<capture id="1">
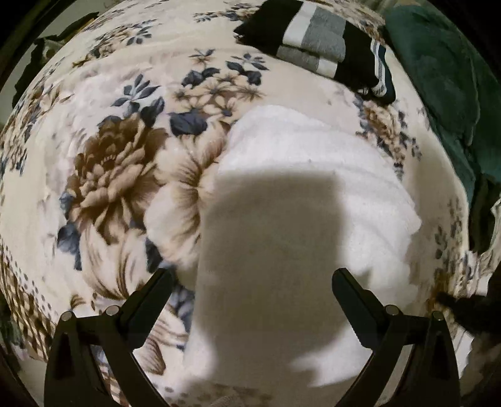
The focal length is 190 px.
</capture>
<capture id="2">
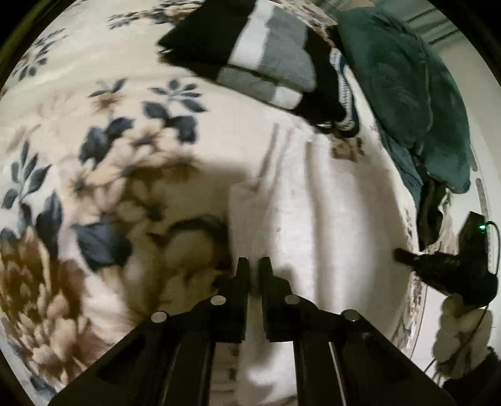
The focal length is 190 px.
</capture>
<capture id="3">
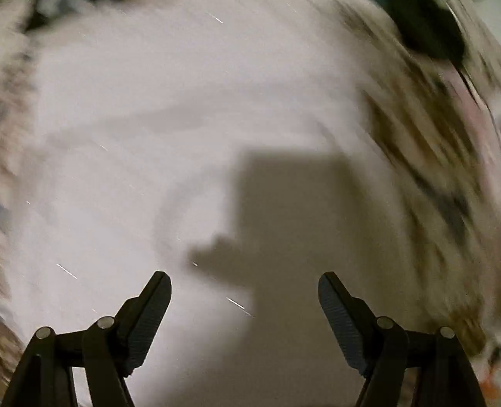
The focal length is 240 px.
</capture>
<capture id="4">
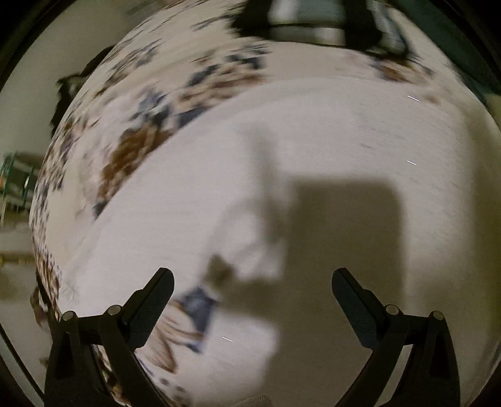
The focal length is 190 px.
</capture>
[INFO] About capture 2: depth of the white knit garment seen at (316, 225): 0.203 meters
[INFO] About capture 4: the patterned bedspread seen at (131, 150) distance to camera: 0.214 meters
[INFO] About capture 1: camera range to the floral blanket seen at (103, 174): 0.171 meters
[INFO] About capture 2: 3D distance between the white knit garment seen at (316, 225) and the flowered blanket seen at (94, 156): 0.228 meters
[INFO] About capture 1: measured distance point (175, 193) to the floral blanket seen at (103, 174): 0.098 meters
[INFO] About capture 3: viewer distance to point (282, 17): 0.234 meters
